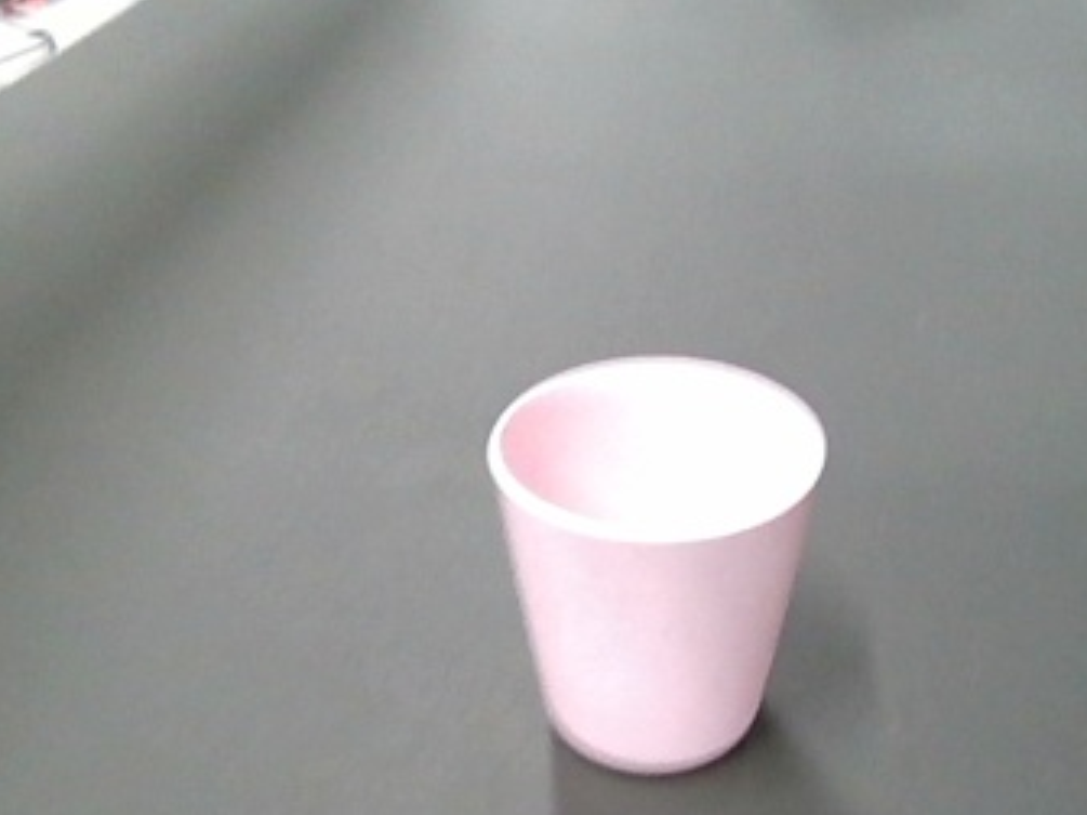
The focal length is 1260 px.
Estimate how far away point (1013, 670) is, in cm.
34.4
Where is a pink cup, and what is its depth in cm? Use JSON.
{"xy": [657, 478], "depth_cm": 32.3}
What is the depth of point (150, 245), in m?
0.589
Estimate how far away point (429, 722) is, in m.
0.334
